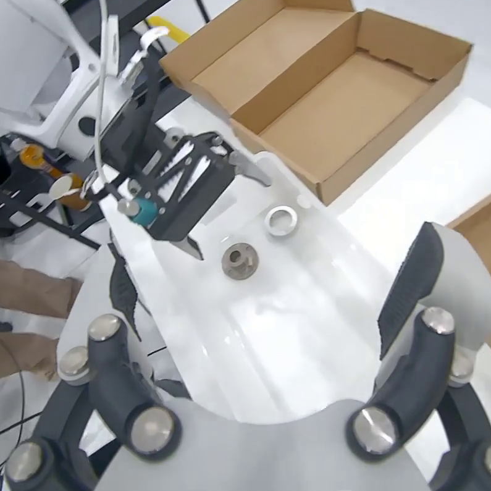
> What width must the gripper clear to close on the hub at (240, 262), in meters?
0.054 meters
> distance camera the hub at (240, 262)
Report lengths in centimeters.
41.3 centimeters
